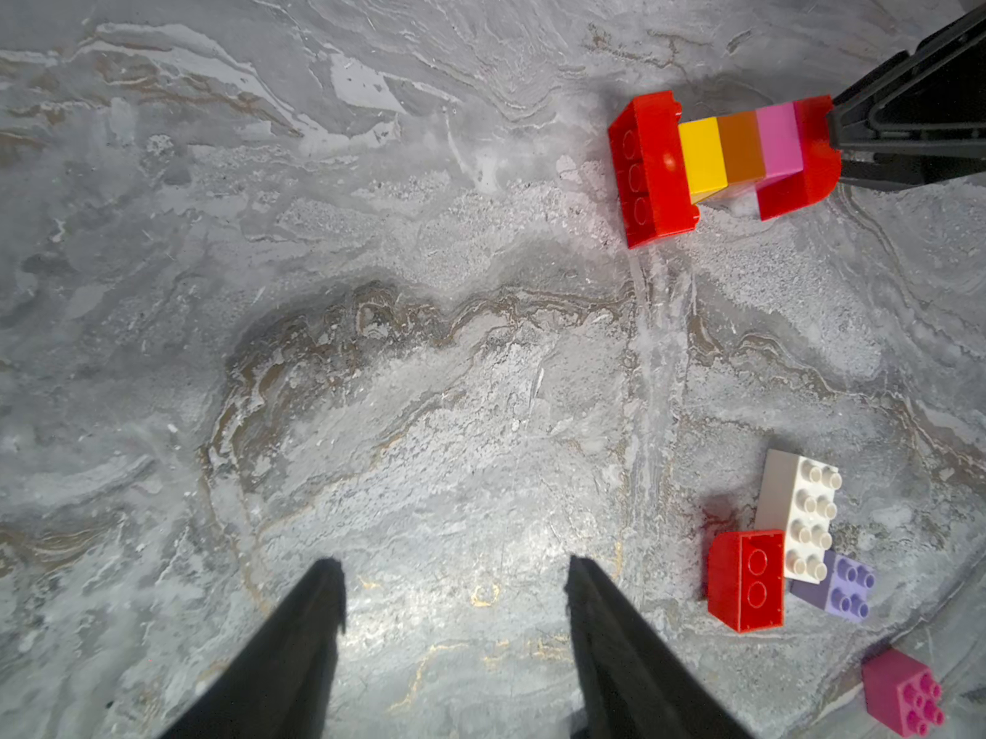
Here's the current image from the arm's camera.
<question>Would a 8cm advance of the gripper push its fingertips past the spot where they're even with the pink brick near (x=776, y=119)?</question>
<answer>nope</answer>
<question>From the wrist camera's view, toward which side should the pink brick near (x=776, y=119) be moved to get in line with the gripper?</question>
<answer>left</answer>
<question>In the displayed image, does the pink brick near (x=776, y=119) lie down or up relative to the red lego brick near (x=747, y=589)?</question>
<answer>up</answer>
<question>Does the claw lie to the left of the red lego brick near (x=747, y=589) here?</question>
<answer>yep</answer>
